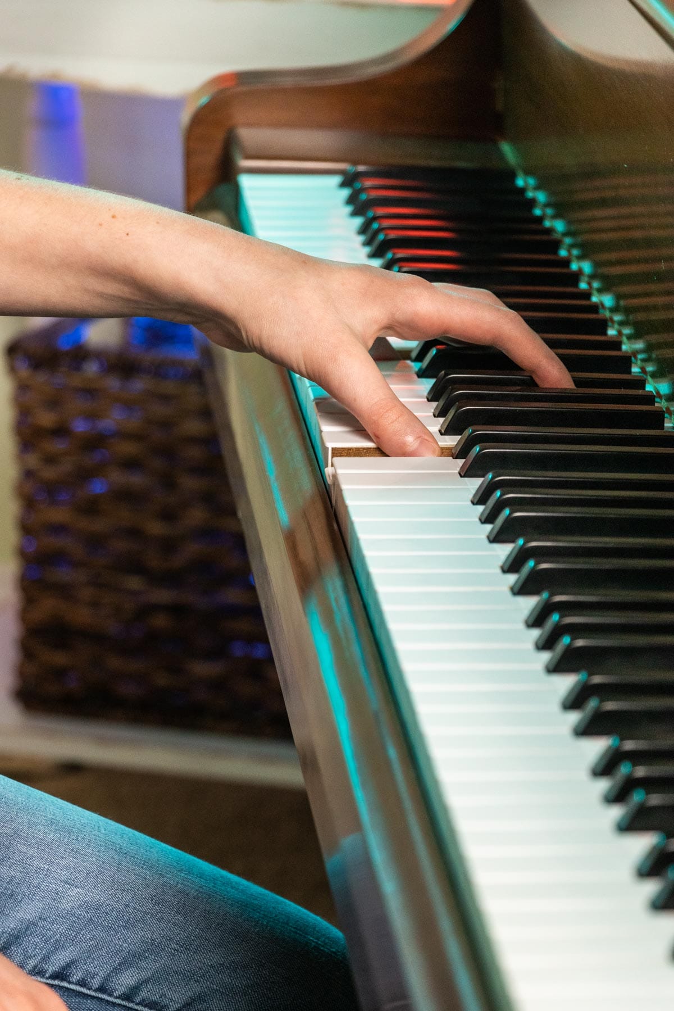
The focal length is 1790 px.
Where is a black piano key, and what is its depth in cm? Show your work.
Position in the image: (551, 414)
Endpoints: (446, 414), (664, 417)
Size in the image = sqrt((664 - 446)^2 + (417 - 414)^2) = 218 px
Actual size ≈ 9.8 cm
Depth = focal length * actual size / size in the image = 1790 * 9.8 / 218 = 80.5 cm
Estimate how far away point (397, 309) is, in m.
0.826
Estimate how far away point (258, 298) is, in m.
0.826
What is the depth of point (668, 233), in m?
0.826
